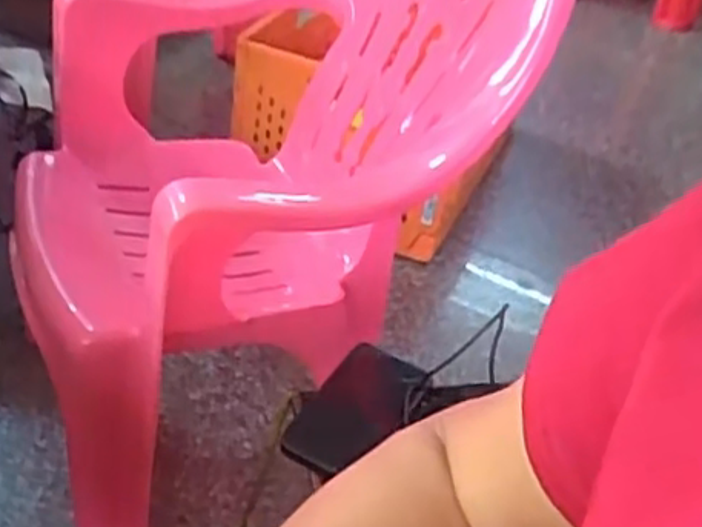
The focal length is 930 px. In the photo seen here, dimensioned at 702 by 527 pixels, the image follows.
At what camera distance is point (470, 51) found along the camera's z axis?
0.906m

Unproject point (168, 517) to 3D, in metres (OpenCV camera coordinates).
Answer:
(-0.217, 0.301, 1.078)

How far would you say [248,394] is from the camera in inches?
50.51

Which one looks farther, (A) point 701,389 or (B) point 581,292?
(B) point 581,292

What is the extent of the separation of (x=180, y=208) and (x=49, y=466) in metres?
0.496

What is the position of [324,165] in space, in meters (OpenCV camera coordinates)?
(-0.033, -0.116, 1.121)

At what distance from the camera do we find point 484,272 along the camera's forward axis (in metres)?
1.495

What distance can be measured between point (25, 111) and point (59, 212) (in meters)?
0.315

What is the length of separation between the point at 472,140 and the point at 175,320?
0.316m

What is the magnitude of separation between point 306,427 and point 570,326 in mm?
450

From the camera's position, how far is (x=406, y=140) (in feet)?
3.008

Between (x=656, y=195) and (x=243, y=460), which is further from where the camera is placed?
(x=656, y=195)

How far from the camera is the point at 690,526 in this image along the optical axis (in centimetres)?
22.3

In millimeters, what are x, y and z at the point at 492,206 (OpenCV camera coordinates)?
(251, -100, 1724)

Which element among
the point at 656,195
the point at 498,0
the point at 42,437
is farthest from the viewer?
the point at 656,195

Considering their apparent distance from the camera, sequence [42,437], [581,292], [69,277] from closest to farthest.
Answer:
[581,292] < [69,277] < [42,437]

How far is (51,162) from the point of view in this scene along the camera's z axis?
3.761ft

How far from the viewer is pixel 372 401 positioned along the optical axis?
2.626 feet

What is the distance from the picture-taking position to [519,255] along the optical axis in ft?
5.134

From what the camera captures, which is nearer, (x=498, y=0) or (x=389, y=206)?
(x=389, y=206)

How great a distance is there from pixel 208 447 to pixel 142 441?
0.225m

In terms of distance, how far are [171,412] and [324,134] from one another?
1.385 ft

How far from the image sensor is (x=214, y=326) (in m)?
0.904
